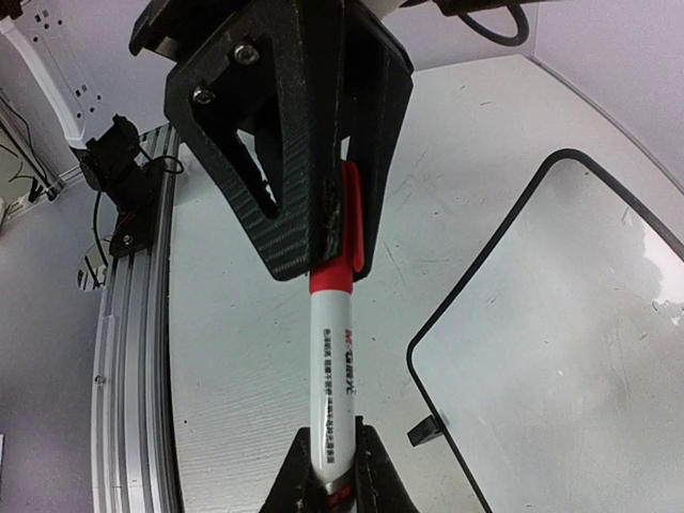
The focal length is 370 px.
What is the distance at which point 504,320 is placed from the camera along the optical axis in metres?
0.215

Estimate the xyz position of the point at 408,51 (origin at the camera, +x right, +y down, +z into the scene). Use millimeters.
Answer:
(142, -395, 619)

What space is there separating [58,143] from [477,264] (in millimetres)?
752

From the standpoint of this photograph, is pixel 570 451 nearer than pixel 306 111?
No

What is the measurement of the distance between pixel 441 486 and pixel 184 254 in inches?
15.53

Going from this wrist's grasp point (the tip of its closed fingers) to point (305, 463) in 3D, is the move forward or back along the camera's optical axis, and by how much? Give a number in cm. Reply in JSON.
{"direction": "back", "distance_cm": 2.1}

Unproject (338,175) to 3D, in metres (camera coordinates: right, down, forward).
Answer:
(0.001, -0.020, 0.090)

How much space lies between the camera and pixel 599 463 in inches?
5.88

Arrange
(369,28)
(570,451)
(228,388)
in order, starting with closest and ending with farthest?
1. (369,28)
2. (570,451)
3. (228,388)

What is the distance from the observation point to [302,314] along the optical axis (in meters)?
0.369

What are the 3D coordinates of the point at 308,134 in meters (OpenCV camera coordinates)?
(-0.006, -0.029, 0.084)

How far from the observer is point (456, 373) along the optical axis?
24.8 centimetres

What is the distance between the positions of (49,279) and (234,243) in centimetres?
34.2

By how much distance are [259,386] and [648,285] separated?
0.317 metres

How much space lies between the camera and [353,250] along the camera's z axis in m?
0.096

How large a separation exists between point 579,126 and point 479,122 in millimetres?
170

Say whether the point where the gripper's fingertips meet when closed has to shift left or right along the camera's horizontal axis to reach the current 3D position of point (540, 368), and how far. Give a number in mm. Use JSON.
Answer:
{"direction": "right", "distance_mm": 121}

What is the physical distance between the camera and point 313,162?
85 millimetres

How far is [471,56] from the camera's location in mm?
651

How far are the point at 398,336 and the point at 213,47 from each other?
0.962ft

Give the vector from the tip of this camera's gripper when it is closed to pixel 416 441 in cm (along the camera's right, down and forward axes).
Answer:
(6.2, 9.2, 16.5)

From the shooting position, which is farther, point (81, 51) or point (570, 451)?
point (81, 51)

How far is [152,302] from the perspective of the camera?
15.83 inches

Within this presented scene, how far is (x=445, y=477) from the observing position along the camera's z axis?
25.2 centimetres

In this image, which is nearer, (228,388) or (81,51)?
(228,388)

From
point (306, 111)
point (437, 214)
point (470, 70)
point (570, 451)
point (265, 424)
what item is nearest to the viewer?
point (306, 111)

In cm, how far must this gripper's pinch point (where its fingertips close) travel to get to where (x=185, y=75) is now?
12.1
